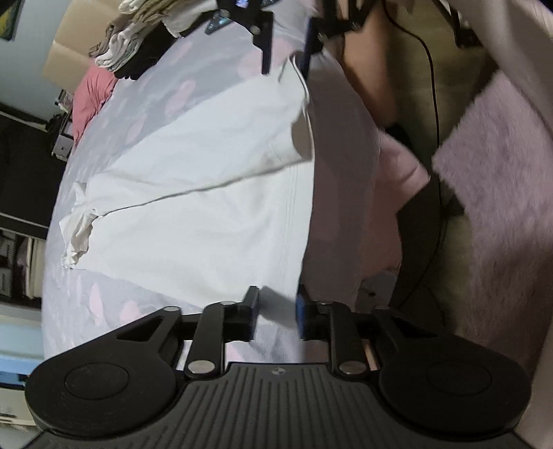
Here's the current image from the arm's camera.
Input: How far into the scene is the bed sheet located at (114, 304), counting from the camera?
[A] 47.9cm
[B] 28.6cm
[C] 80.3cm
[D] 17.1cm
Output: [B]
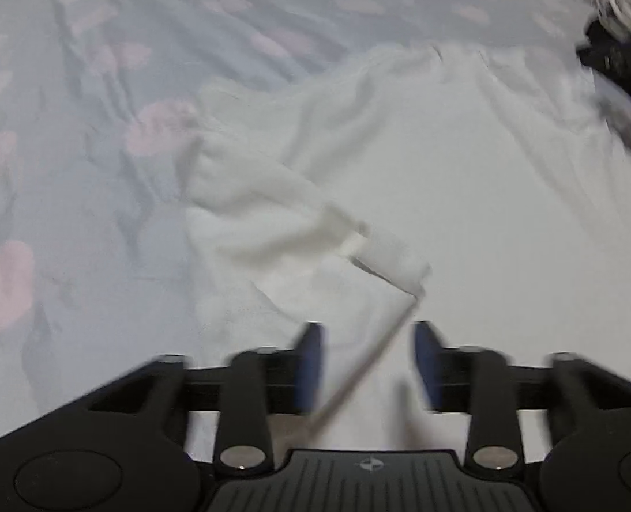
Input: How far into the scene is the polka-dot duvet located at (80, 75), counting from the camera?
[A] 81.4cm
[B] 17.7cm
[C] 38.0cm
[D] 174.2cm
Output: [C]
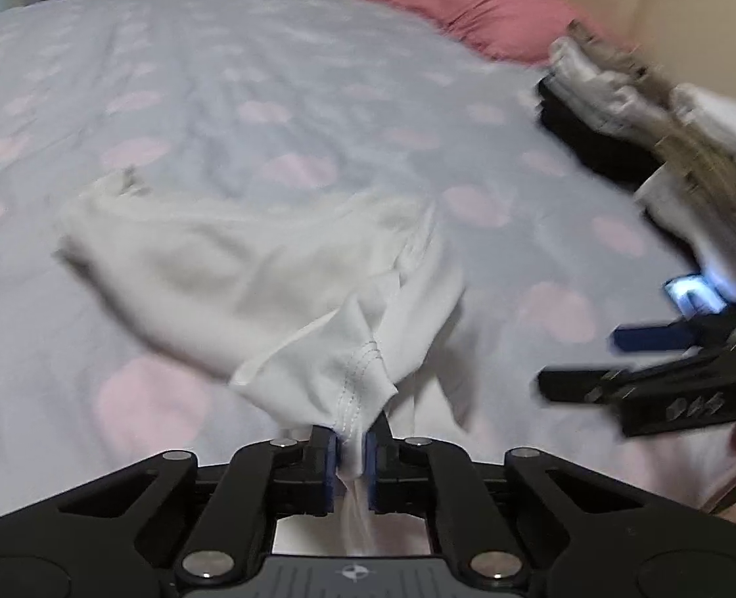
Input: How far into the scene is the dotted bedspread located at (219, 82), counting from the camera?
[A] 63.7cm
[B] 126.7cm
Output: [A]
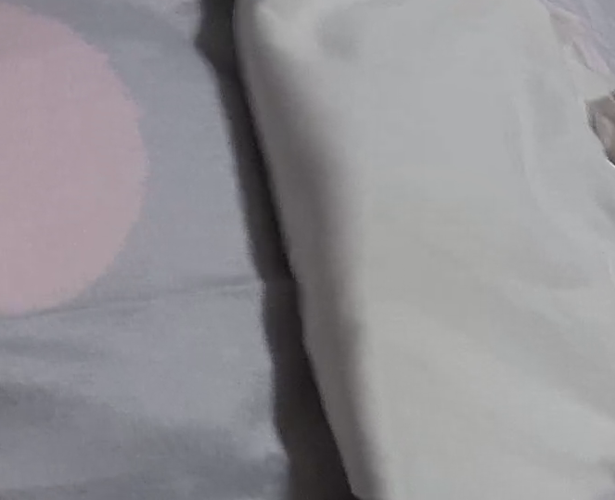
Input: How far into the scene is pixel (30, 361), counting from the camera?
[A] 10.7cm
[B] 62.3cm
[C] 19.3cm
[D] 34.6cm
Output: [A]
